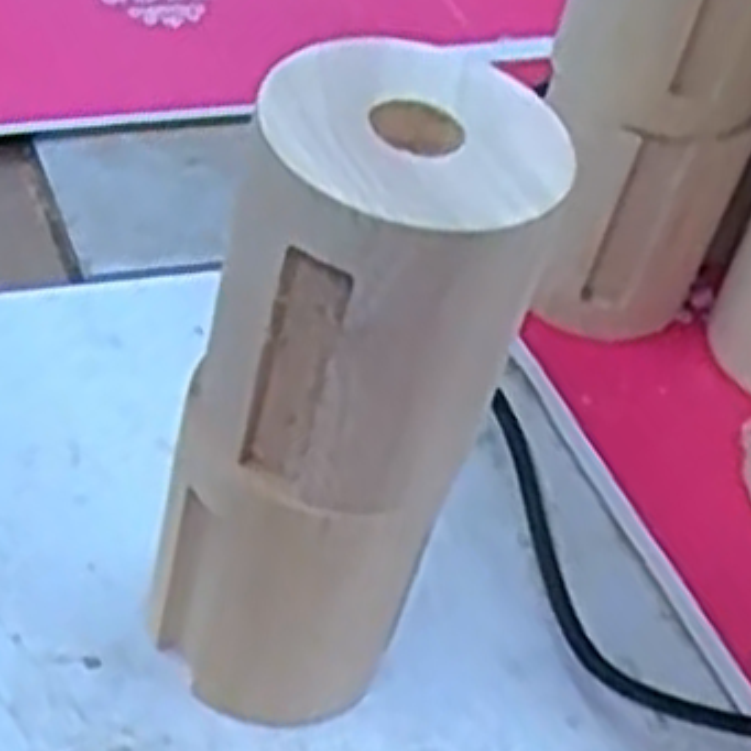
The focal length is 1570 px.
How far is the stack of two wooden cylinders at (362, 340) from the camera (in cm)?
44.5
